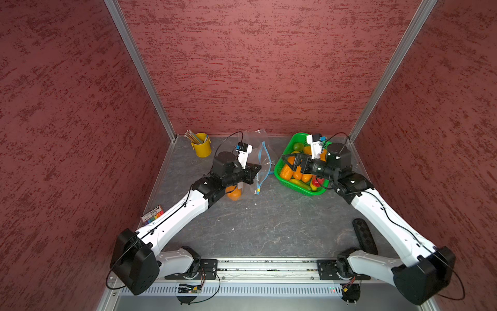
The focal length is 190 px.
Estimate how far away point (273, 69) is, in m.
0.908
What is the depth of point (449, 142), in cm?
64.6
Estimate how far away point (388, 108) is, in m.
0.946
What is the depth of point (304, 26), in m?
0.771
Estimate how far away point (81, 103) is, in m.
0.605
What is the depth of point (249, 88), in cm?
98.7
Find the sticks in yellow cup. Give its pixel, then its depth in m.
(188, 133), 0.998 m
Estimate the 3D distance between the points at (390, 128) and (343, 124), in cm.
29.2
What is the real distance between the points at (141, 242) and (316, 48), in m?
0.949
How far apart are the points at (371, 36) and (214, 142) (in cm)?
96.3
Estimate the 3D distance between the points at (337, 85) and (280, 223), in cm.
75.4
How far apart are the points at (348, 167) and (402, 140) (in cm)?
49.9
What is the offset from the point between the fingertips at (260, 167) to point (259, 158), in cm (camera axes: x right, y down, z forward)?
-0.5, -3.3, 0.9
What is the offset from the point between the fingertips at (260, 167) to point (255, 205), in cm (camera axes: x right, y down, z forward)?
-2.1, 20.3, 17.6
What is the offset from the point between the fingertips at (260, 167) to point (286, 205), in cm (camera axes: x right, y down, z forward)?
13.3, 20.6, 17.8
